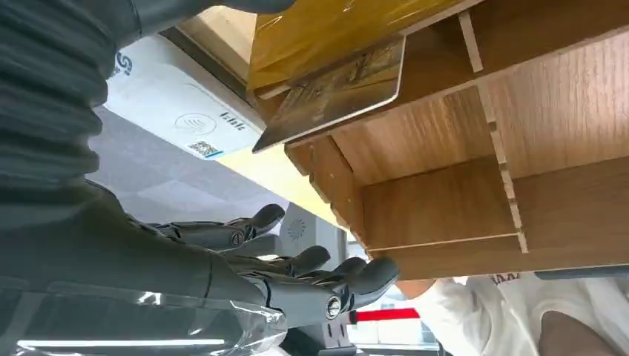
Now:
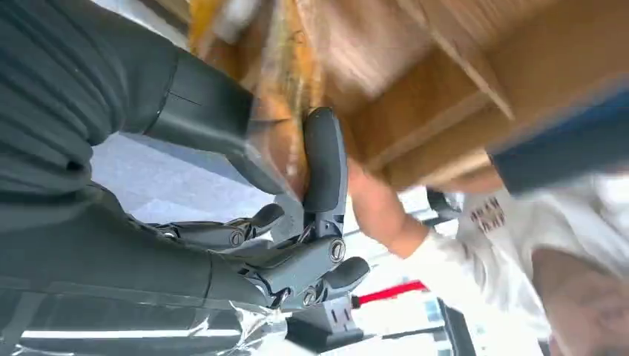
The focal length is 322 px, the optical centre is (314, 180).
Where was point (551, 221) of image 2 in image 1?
[571, 290]
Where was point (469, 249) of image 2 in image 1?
[477, 298]
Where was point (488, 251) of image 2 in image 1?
[497, 306]
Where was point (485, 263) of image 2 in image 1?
[492, 319]
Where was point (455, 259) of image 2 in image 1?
[461, 308]
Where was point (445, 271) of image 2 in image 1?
[449, 317]
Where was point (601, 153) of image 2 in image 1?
out of view
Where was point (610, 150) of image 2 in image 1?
out of view
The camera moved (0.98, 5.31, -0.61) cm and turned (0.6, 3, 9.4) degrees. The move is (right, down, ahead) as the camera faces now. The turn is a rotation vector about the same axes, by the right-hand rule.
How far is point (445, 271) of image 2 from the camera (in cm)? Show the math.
Match in image 1: (449, 317)
Lens distortion: small
Without the rotation = (449, 317) rotated by (-0.6, -3, -9.4) degrees = (450, 296)
Disparity in y = 296 - 271 = 25 px
Pixels from centre = 296 - 180 = 116 px
Depth = (focal length × move down - pixels from centre × move ahead) / disparity = (322 × 5.31 - 116 × (-0.61)) / 25 = (1709.82 - (-70.76)) / 25 = 1780.58 / 25 = 71.2 cm
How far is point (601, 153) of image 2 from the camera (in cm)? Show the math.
Match in image 1: out of view, so can't triangulate
Estimated depth ≈ 34.4 cm
